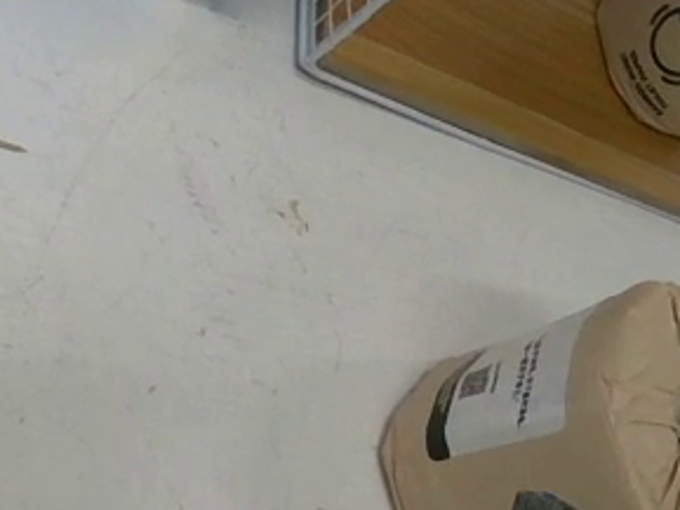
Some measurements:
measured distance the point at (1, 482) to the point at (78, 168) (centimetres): 12.7
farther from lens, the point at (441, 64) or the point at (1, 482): point at (441, 64)
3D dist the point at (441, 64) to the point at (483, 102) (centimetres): 2.9
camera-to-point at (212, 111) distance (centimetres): 44.0
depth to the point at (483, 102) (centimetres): 52.6
